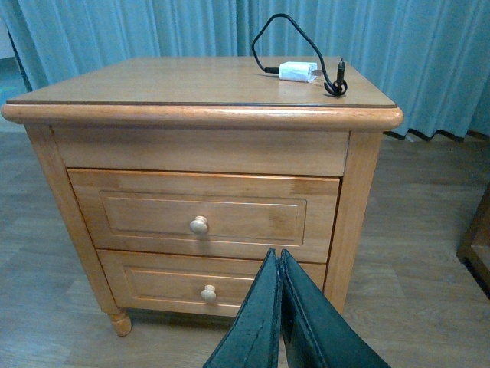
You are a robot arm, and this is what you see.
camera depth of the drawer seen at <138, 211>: 43.6 cm
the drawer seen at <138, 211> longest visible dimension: 36.2 cm
